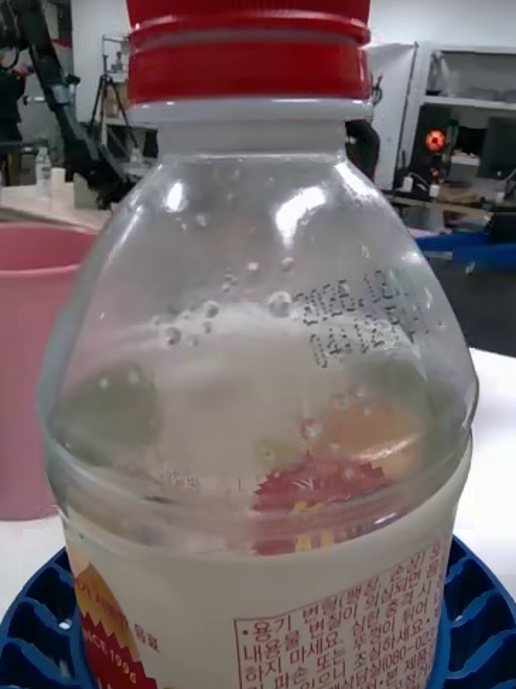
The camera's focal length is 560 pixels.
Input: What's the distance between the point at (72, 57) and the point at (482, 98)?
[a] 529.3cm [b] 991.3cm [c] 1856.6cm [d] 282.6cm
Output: a
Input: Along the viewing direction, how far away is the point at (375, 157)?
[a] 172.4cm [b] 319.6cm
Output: b
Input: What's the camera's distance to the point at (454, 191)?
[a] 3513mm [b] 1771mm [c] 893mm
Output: a
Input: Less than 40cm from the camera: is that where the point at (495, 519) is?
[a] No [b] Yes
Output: a
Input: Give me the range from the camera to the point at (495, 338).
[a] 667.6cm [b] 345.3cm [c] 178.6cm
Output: b
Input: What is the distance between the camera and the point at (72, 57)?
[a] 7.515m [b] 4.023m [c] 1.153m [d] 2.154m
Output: a
